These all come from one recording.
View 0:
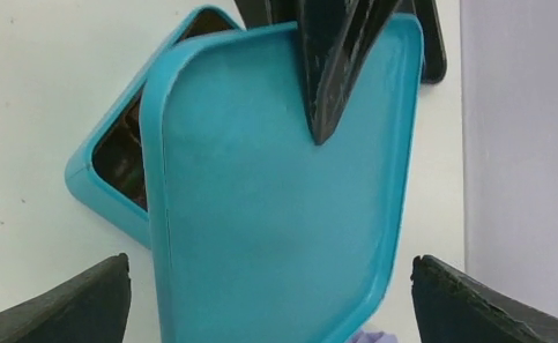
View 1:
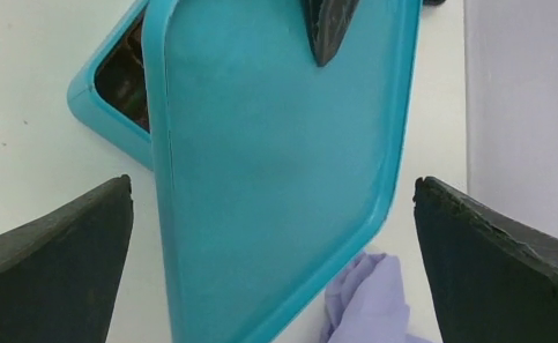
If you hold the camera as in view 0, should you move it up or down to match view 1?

down

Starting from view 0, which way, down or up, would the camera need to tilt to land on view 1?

down

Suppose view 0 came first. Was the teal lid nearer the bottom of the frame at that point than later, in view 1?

yes

